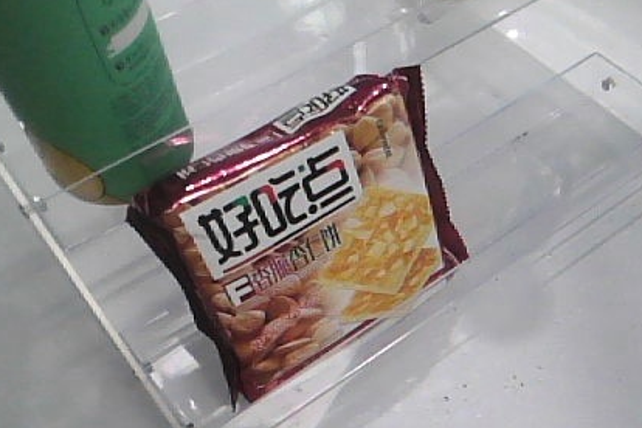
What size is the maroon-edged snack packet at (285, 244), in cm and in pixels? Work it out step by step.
Actual size ≈ 13.4 cm
Opposite edges: (188, 301), (431, 160)
Size in the image = √((431 − 188)² + (301 − 160)²) = 281 px
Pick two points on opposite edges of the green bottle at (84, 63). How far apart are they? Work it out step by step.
Actual size ≈ 6.5 cm
Opposite edges: (9, 106), (154, 25)
Size in the image = √((154 − 9)² + (106 − 25)²) = 166 px
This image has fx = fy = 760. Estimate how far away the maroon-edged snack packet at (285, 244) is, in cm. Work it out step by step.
Depth = focal length × actual size ÷ size in the image = 760 × 13.4 ÷ 281 = 36.2 cm
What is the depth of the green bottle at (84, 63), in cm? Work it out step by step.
Depth = focal length × actual size ÷ size in the image = 760 × 6.5 ÷ 166 = 29.8 cm
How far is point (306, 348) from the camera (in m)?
0.378
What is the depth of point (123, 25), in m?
0.281
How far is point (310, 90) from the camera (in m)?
0.529
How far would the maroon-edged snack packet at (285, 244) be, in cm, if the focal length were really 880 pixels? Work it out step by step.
Depth = focal length × actual size ÷ size in the image = 880 × 13.4 ÷ 281 = 42.0 cm
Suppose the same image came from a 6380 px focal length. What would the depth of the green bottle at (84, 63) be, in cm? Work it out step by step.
Depth = focal length × actual size ÷ size in the image = 6380 × 6.5 ÷ 166 = 249.8 cm
